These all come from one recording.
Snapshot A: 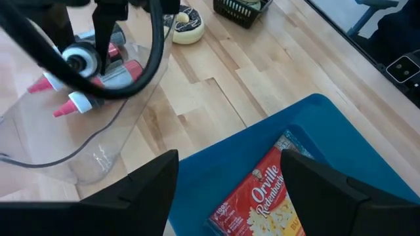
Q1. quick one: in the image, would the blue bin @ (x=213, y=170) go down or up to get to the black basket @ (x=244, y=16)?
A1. up

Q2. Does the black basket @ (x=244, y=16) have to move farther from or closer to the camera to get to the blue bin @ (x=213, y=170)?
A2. closer

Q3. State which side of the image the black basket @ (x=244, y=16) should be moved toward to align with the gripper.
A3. left

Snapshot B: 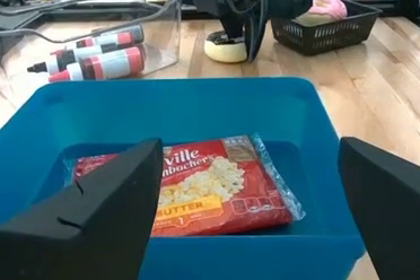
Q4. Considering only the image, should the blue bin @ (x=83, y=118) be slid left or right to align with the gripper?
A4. right

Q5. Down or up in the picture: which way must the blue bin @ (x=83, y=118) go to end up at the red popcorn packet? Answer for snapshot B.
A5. down

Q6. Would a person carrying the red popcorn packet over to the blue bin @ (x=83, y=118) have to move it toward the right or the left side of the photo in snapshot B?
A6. left

